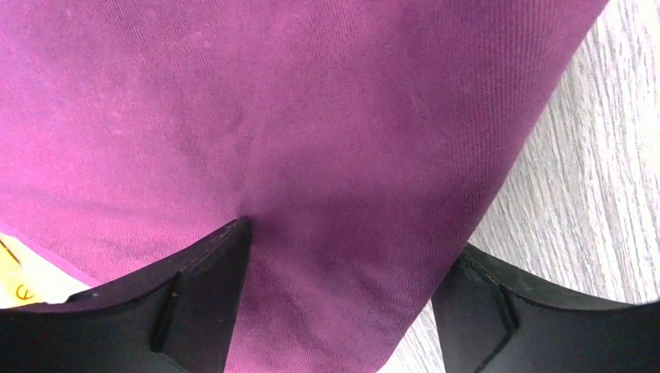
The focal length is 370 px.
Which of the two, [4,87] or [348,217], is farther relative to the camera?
[4,87]

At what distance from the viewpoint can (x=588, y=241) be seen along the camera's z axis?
0.153 m

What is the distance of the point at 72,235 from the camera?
177 millimetres

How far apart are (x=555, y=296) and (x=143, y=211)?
0.153m

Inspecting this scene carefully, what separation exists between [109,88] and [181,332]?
0.104 m

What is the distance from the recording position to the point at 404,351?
24.7cm

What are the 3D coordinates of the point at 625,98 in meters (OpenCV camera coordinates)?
(0.100, -0.030, 0.121)

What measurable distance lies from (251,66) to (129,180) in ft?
0.241

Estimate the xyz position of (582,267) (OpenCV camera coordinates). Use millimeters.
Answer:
(113, 36, 161)

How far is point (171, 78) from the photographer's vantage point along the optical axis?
5.38 inches

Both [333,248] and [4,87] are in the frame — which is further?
[4,87]

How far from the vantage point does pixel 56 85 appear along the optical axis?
0.495 ft

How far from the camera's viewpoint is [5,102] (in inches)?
6.31

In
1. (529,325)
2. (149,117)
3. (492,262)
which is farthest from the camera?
(149,117)

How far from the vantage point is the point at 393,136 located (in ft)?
0.366

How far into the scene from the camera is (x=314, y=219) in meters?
0.131

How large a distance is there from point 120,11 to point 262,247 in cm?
9.9

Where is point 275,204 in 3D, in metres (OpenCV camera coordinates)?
(-0.019, 0.007, 0.134)

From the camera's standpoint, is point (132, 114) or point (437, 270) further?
point (132, 114)

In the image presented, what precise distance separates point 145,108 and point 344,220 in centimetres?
8.7

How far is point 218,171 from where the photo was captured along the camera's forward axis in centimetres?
14.4

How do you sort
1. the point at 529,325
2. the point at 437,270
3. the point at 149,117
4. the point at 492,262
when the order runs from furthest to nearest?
1. the point at 149,117
2. the point at 437,270
3. the point at 492,262
4. the point at 529,325

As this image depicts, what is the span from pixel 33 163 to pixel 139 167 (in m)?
0.057
